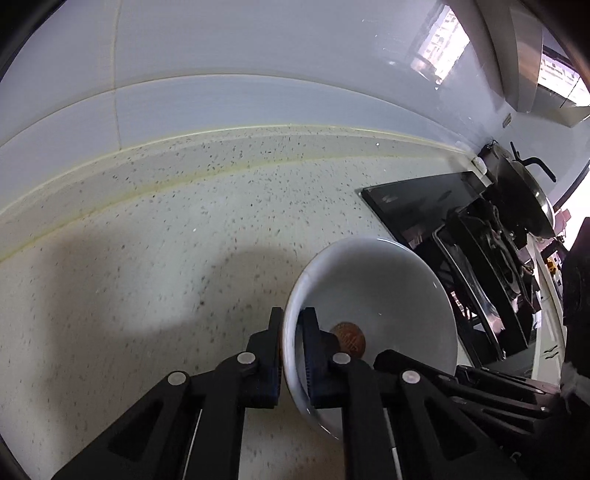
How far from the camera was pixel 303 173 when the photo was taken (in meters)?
0.232

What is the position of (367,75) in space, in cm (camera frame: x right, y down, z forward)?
(8.9, -20.6, 19.1)

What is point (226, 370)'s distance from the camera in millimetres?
71

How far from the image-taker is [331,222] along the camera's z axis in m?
0.205

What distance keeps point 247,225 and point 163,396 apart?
5.49 inches

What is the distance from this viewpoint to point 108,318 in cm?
10.6

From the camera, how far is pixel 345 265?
0.397ft

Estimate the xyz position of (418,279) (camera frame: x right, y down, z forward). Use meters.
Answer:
(0.079, 0.015, 0.125)

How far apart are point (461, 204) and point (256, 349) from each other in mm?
459

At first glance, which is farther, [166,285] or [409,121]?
[409,121]

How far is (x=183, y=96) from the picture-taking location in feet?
0.420

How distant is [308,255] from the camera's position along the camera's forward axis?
178 mm

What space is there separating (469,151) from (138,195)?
3.629 feet

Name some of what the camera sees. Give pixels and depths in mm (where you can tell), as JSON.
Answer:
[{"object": "black glass cooktop", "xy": [417, 199]}, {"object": "white bowl", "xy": [384, 288], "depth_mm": 134}, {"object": "dark pot", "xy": [524, 188]}, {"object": "counter", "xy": [148, 229], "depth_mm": 147}, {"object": "white tiled wall", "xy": [221, 92], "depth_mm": 144}]

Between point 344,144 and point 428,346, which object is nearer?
point 428,346

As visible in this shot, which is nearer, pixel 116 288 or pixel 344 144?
pixel 116 288

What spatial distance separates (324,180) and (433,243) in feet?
0.499

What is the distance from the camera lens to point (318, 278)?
0.352ft
